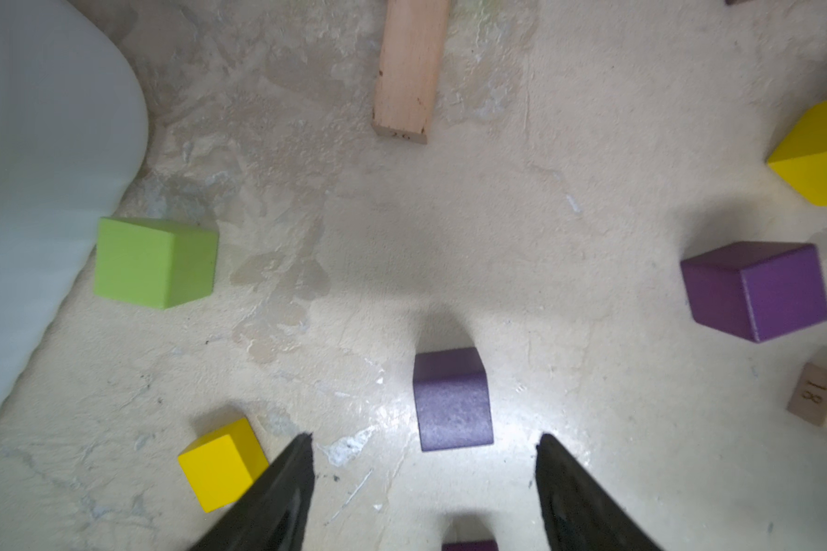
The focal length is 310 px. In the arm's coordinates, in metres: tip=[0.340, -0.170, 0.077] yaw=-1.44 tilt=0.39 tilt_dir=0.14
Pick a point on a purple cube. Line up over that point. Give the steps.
Purple cube: pixel (451, 396)
Spot straight below the gripper: (427, 397)
Gap right in the image: about 0.010 m
Gap up in the image: about 0.001 m
Image right, in the arm's axes = (cos(yaw), sin(yaw)) = (cos(-1.44), sin(-1.44)) = (0.130, -0.991)
Image up, in the arm's axes = (-sin(yaw), cos(yaw)) = (0.991, 0.130)
Move = gap right * image right + gap up * image up = 0.010 * (0.130, -0.991) + 0.001 * (0.991, 0.130) = (0.002, -0.010) m
Target = tip + move = (0.340, -0.170) + (0.002, -0.010) = (0.342, -0.180) m
Distance to move = sqrt(0.002^2 + (-0.010)^2) = 0.010 m
Lined up before moving (within 0.02 m)? 0.010 < 0.02, so yes
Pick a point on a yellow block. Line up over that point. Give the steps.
Yellow block: pixel (222, 461)
Spot straight below the gripper: (427, 397)
Gap right in the image: about -0.097 m
Gap up in the image: about -0.039 m
Image right, in the arm's axes = (cos(yaw), sin(yaw)) = (cos(-1.44), sin(-1.44)) = (0.130, -0.991)
Image up, in the arm's axes = (-sin(yaw), cos(yaw)) = (0.991, 0.130)
Move = gap right * image right + gap up * image up = -0.097 * (0.130, -0.991) + (-0.039) * (0.991, 0.130) = (-0.051, 0.091) m
Target = tip + move = (0.340, -0.170) + (-0.051, 0.091) = (0.289, -0.079) m
Distance to move = sqrt((-0.051)^2 + 0.091^2) = 0.104 m
Lined up before moving (within 0.02 m)? 0.104 >= 0.02, so no
